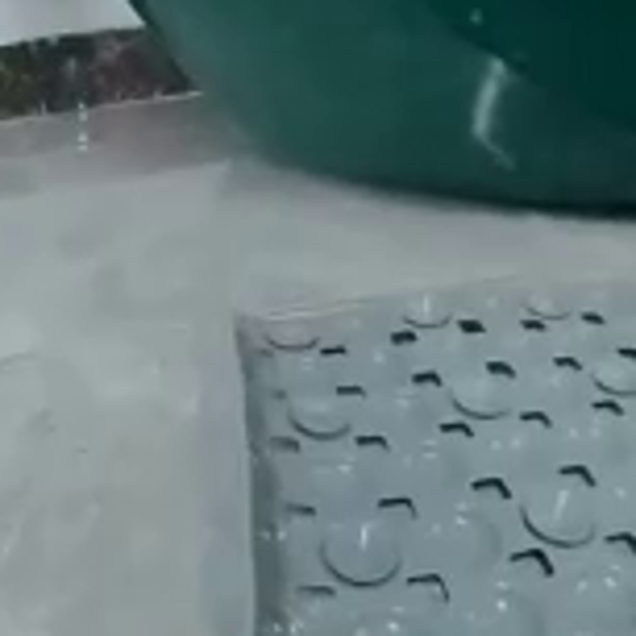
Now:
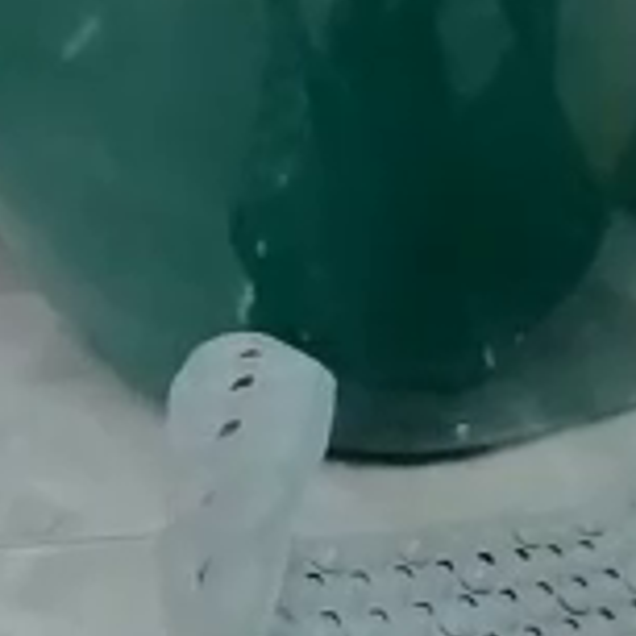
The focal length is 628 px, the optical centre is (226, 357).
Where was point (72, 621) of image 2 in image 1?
[371, 375]
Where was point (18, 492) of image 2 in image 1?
[250, 274]
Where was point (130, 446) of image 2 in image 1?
[358, 229]
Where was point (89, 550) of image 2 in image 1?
[361, 311]
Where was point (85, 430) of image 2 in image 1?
[304, 221]
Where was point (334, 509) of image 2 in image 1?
[622, 261]
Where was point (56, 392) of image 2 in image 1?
[257, 198]
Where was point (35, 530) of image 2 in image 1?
[285, 301]
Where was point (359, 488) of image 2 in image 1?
out of view
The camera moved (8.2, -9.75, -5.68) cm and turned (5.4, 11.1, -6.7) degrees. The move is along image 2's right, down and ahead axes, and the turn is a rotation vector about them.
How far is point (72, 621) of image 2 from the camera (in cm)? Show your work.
Same point in image 1: (371, 375)
Lens distortion: too large to triangulate
Estimated depth: about 29.2 cm
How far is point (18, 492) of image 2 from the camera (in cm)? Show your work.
Same point in image 1: (250, 274)
Lens distortion: too large to triangulate
Estimated depth: about 37.3 cm
